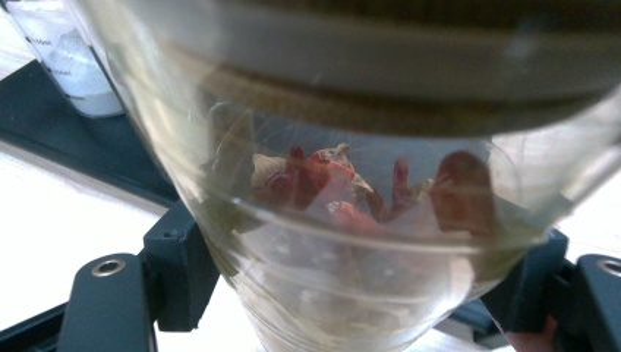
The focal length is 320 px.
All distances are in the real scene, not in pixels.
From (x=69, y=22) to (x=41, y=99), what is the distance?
0.314 ft

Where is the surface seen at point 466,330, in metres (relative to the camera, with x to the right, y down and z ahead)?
(0.084, 0.083, 0.170)

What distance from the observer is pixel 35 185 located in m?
0.21

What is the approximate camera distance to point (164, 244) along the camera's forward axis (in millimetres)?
70

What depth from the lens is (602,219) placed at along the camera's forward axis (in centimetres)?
21.4

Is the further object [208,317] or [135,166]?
[135,166]

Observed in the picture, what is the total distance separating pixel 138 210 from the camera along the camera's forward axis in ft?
0.67

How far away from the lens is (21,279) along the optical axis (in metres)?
0.18

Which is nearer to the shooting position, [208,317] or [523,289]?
[523,289]

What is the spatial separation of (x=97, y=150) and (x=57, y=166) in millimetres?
33

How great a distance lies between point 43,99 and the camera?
9.67 inches

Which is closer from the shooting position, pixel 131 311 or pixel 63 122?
pixel 131 311

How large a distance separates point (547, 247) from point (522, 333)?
22 millimetres

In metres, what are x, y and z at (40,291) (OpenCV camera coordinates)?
(-0.147, 0.063, 0.173)

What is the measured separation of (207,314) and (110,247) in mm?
74

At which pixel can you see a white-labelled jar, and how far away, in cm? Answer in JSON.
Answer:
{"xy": [66, 59], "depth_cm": 19.7}

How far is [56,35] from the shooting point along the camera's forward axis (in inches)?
7.33

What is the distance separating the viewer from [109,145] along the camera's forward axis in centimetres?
22.0
